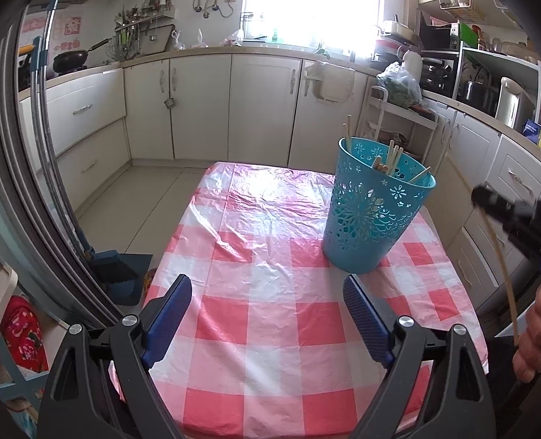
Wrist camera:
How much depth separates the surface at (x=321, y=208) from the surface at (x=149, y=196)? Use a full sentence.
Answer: Taking the surface at (x=321, y=208) as the reference, the surface at (x=149, y=196) is farther away by 0.679 m.
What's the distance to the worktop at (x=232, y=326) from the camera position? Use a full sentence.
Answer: The worktop at (x=232, y=326) appears at a camera distance of 0.209 m.
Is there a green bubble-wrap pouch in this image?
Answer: No.
